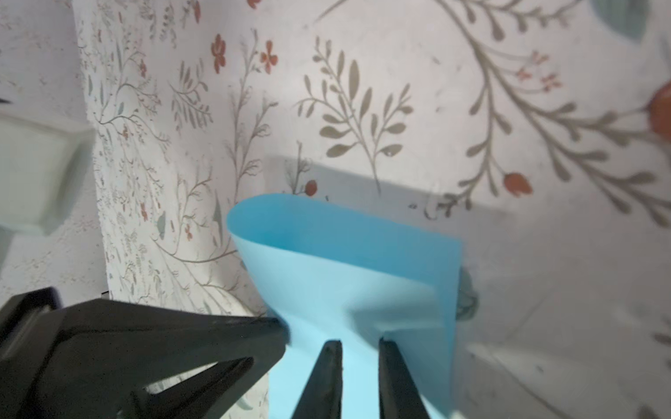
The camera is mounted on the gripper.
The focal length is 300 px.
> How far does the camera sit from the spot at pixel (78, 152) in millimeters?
96 mm
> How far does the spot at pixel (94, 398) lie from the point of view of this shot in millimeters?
102 mm
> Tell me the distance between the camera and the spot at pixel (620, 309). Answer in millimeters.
57 mm
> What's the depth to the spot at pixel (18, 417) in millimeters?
88 mm
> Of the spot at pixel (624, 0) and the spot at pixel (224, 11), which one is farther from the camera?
The spot at pixel (224, 11)
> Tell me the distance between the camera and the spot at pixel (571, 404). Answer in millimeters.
67 mm
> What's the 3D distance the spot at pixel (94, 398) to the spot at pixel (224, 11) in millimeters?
152 mm
